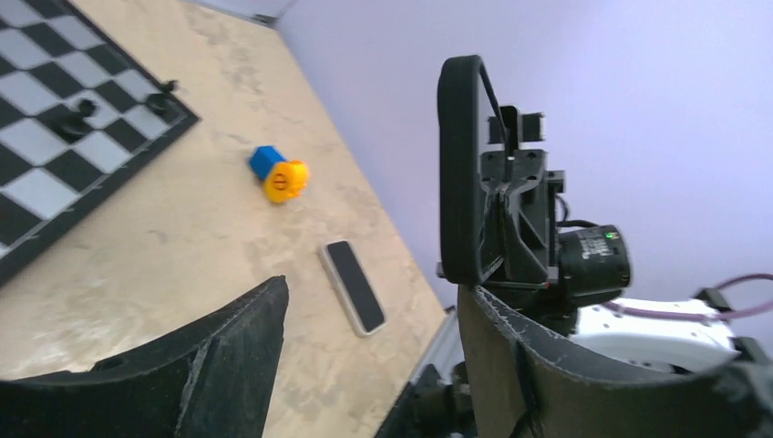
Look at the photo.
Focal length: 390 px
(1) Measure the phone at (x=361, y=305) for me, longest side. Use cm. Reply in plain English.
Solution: About 15.0 cm.
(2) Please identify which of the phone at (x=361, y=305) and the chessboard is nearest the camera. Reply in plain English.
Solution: Closer: the chessboard
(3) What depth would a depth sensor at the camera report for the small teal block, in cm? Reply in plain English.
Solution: Around 54.3 cm.
